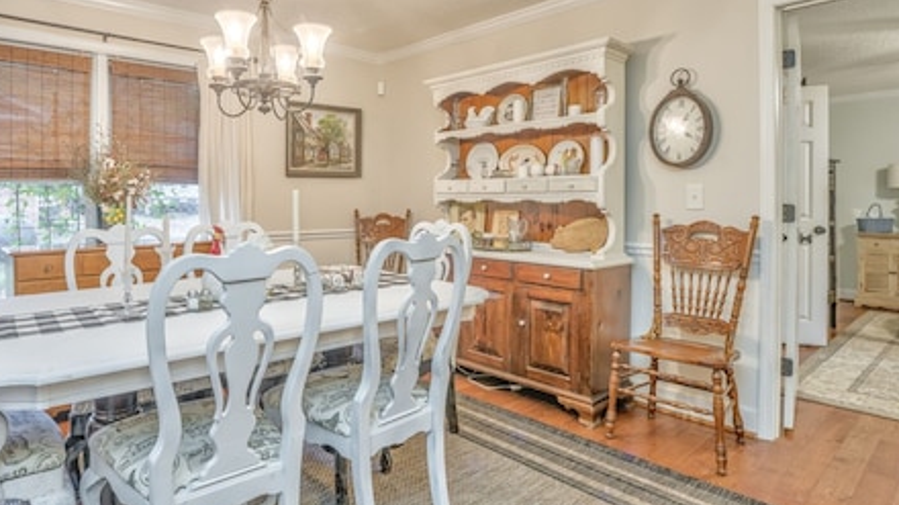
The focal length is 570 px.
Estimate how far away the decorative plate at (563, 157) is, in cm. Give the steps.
Edges: (547, 157), (585, 157)
True span ≈ 25.0 cm
Apparent span = 585 - 547 = 38 px
Distance = focal length × true span / apparent span = 570 × 25.0 / 38 = 375.0 cm
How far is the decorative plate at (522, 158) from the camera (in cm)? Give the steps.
Edges: (499, 160), (546, 160)
True span ≈ 32.8 cm
Apparent span = 546 - 499 = 47 px
Distance = focal length × true span / apparent span = 570 × 32.8 / 47 = 397.8 cm
